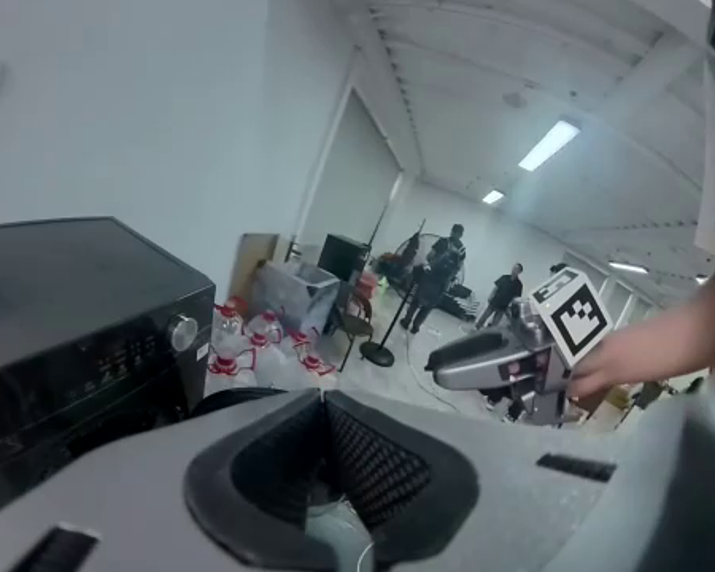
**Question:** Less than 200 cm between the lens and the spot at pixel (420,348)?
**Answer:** no

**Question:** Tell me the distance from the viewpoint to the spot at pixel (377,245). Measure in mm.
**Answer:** It's 6055 mm away.

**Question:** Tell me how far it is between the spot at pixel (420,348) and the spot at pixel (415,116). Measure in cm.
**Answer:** Around 338 cm, point to point.

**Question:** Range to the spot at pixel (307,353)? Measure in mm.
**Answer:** The depth is 1087 mm.

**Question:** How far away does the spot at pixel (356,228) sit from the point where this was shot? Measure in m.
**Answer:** Somewhere near 4.08 m.

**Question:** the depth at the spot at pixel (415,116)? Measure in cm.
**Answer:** I'd estimate 307 cm.

